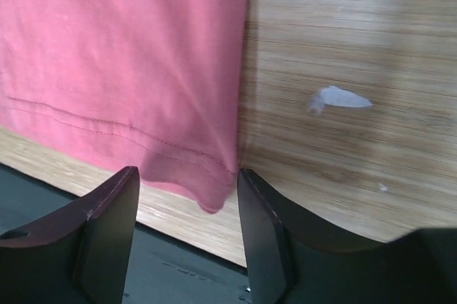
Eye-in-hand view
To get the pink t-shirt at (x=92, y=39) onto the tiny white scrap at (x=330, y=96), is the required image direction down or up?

Down

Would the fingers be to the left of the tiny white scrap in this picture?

Yes

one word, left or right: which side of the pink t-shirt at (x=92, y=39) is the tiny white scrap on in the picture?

Right

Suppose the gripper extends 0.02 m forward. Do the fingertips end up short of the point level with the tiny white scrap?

No

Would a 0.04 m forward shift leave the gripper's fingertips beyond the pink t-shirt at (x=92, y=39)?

No

